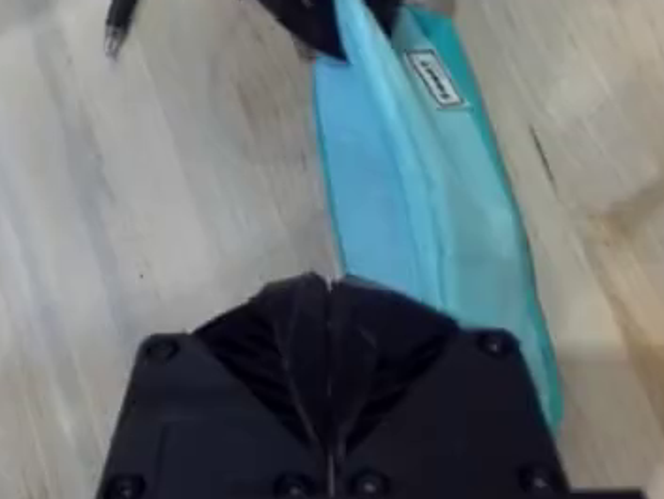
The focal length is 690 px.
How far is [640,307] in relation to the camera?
321mm

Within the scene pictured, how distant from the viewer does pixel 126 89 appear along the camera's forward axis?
0.400 meters

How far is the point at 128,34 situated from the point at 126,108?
4.4 centimetres

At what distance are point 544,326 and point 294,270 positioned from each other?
12.9cm

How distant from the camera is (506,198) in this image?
30.7cm

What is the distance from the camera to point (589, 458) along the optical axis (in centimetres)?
32.2

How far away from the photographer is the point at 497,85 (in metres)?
0.345

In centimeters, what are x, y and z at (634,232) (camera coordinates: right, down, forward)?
(14.2, -0.8, 32.4)

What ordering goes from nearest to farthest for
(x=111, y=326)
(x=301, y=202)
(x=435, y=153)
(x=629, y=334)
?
(x=435, y=153) < (x=629, y=334) < (x=301, y=202) < (x=111, y=326)

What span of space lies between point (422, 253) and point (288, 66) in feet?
0.550

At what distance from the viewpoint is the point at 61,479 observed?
1.291ft

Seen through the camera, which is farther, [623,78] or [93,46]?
[93,46]

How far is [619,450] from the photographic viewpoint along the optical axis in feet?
1.046

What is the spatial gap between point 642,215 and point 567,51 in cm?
8.8

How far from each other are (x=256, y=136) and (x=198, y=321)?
106 millimetres

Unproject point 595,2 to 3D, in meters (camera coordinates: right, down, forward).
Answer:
(0.128, -0.120, 0.336)

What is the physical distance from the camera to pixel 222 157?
38.1 centimetres

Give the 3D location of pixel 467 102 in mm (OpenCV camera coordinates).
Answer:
(62, -67, 314)

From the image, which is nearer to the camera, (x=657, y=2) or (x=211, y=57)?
(x=657, y=2)

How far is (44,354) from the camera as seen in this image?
40.2 cm

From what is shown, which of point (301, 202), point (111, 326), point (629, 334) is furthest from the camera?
point (111, 326)

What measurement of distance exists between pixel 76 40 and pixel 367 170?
22.2 centimetres
